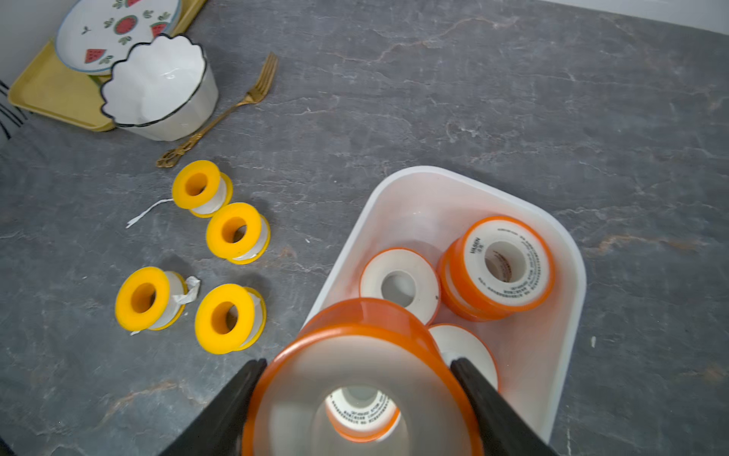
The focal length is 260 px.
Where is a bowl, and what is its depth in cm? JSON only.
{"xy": [160, 89], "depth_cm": 36.3}
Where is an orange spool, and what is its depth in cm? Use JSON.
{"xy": [363, 320], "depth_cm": 7.5}
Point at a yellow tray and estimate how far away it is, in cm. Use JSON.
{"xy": [64, 105], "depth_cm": 38.3}
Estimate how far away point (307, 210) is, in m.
0.288
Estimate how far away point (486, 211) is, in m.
0.216
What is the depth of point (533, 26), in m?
0.333
